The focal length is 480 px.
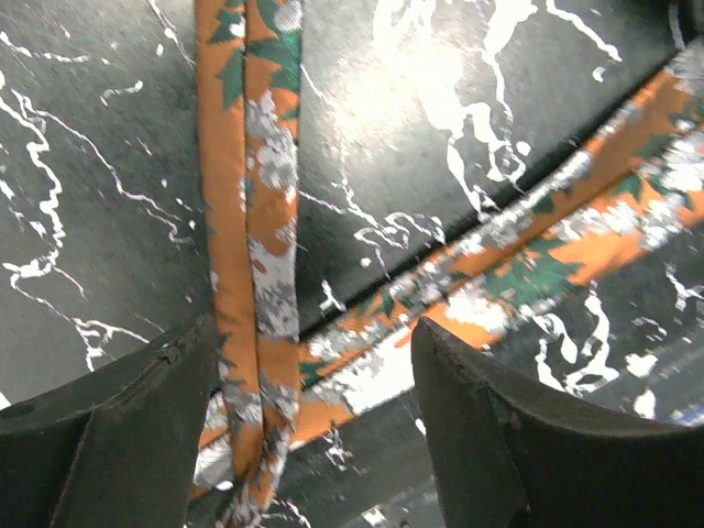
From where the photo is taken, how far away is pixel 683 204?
0.630 ft

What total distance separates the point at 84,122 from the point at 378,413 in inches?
6.68

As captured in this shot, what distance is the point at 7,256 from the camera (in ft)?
0.48

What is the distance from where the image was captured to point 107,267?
0.16 meters

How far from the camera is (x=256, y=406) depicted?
186mm

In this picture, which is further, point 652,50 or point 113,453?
point 652,50

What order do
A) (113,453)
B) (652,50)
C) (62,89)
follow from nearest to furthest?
(113,453)
(62,89)
(652,50)

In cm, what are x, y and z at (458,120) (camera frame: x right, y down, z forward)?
(3.7, -5.0, 17.0)

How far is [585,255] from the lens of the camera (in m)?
0.19

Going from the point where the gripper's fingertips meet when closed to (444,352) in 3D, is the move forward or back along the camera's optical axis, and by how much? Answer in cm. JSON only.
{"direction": "back", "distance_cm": 3.7}

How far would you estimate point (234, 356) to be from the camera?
17.5 centimetres

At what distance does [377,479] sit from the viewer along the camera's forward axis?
0.806 feet

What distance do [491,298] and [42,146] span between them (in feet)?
0.55

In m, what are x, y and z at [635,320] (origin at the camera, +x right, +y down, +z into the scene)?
(0.139, 0.028, 0.241)

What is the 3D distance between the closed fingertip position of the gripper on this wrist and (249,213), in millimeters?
41

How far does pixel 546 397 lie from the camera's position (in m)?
0.09

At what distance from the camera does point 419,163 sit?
0.567ft

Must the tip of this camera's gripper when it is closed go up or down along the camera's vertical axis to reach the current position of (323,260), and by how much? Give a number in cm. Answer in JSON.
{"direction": "up", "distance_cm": 2.1}

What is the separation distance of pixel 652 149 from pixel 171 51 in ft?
0.59

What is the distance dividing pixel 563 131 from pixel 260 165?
0.378 feet

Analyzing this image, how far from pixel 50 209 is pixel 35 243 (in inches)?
0.53

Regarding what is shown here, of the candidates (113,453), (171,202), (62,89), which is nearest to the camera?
(113,453)

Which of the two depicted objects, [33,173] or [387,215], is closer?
[33,173]

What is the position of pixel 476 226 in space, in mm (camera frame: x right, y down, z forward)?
(49, -15, 192)

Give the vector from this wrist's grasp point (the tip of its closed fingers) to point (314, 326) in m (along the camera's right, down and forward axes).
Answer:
(-0.003, 0.006, 0.043)

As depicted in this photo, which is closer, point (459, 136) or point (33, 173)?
point (33, 173)

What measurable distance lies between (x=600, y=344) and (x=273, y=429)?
166 millimetres
